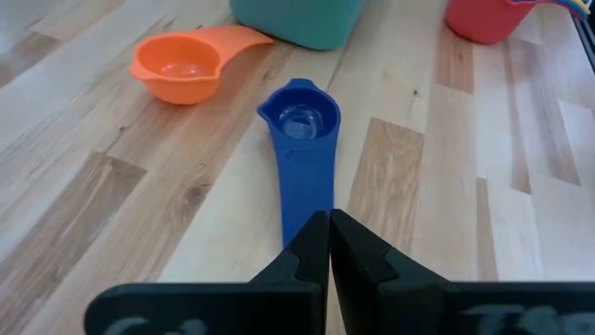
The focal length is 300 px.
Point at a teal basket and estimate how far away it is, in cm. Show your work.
Position in the image: (312, 23)
Edge pixels: (244, 25), (354, 25)
Apparent size = 354 - 244 = 110 px
Actual size ≈ 10.5 cm
Depth = focal length · actual size / apparent size = 300 · 10.5 / 110 = 28.6 cm
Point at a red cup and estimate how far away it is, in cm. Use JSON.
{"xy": [484, 20], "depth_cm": 31.9}
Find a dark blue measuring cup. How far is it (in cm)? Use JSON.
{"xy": [300, 113], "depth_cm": 23.0}
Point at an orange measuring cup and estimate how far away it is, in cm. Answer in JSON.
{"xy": [180, 60], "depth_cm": 23.5}
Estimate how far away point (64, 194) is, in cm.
18.1
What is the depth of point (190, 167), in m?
0.202
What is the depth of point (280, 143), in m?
0.196
